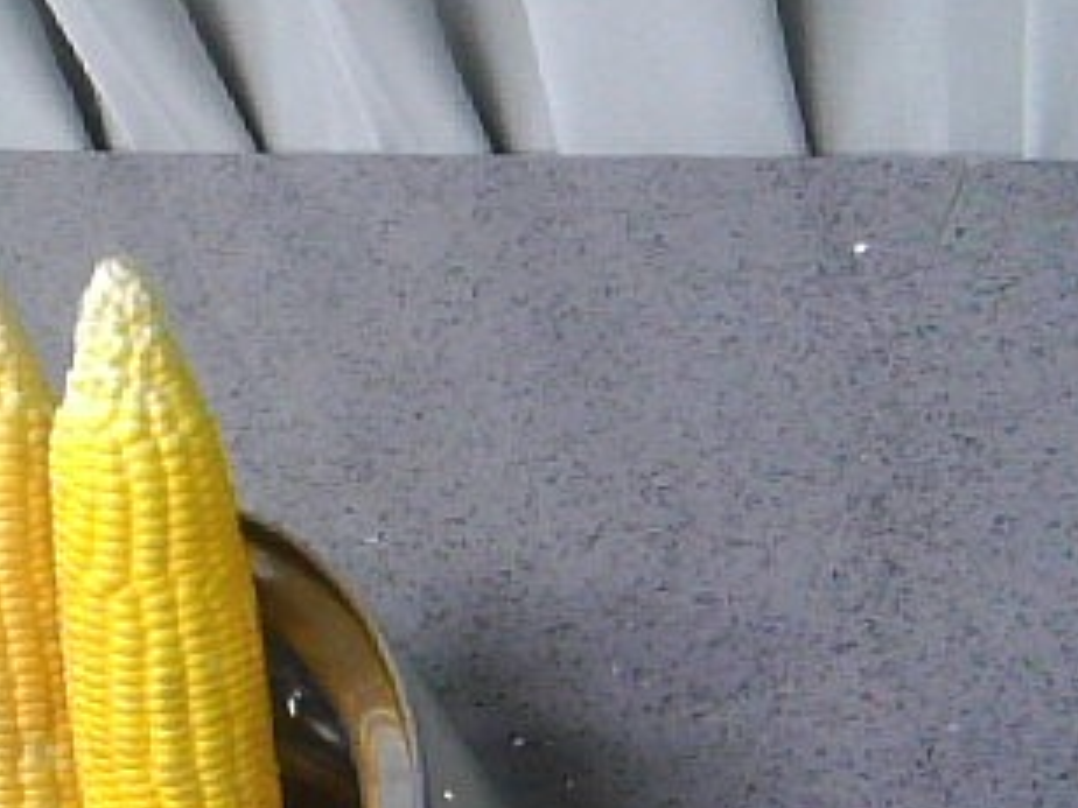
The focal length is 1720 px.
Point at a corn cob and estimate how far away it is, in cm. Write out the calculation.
Position in the image: (152, 561)
Edge pixels: (63, 643), (257, 619)
Apparent span = √((257 - 63)² + (643 - 619)²) = 195 px
Physical span ≈ 4.4 cm
Depth = focal length × physical span / apparent span = 1720 × 4.4 / 195 = 38.8 cm
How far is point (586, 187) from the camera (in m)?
0.67
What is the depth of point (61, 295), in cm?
74.6
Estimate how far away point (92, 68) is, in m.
0.76
